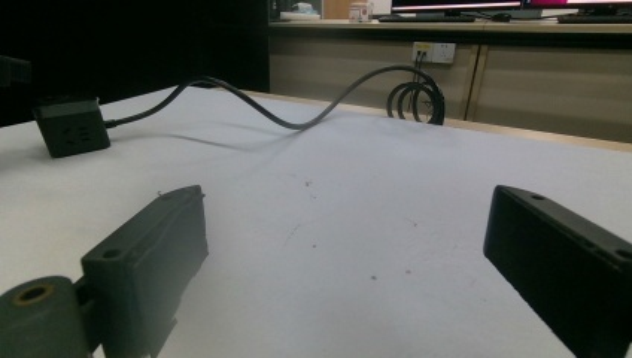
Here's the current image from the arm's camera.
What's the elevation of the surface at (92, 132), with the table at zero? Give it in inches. 0.9 inches
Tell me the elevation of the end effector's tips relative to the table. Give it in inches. 3.2 inches
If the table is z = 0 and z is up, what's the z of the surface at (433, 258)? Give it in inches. 0.0 inches
